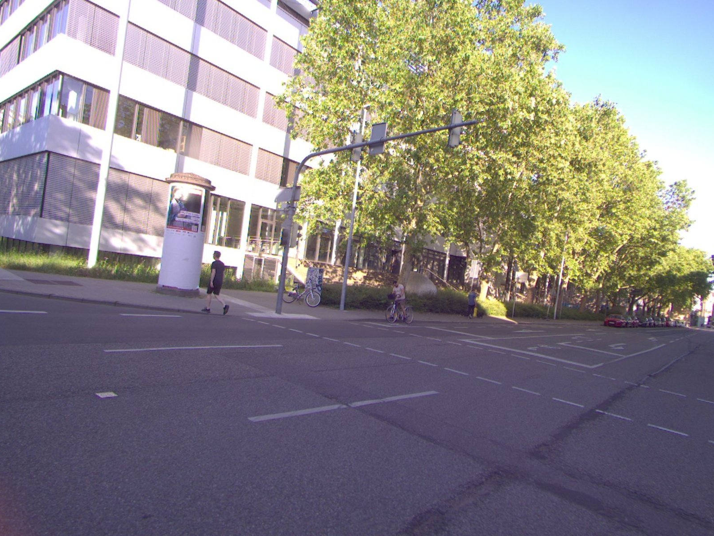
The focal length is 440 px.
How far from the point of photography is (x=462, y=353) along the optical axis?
427 inches

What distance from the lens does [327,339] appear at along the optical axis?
10464 mm

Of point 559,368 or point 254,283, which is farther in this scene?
point 254,283

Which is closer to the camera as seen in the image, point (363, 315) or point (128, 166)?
point (363, 315)

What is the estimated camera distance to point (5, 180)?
2751 centimetres

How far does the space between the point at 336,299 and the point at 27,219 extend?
16.3 m

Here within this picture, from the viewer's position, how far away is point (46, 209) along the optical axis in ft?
73.6

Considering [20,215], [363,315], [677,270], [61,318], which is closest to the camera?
[61,318]

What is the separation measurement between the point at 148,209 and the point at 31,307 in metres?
17.0

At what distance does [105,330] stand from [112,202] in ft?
61.9

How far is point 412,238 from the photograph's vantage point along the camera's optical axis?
23232mm

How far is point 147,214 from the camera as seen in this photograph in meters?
25.9

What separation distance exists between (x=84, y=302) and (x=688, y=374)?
1739cm

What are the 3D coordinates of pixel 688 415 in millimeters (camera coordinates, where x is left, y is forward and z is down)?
(-5679, 7116, 2424)

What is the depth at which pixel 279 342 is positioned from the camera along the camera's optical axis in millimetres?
9188

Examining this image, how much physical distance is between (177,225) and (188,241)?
634mm

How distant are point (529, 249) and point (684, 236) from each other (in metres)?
23.5

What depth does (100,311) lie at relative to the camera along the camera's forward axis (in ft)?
35.5

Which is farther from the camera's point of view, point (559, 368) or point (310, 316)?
point (310, 316)

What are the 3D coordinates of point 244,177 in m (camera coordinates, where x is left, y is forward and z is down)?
(7.44, 30.09, -5.74)

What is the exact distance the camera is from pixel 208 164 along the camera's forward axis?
28096mm

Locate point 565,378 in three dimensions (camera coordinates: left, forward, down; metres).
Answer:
(-4.45, 9.04, 2.27)

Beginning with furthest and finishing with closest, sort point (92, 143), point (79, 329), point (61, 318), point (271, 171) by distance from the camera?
point (271, 171), point (92, 143), point (61, 318), point (79, 329)
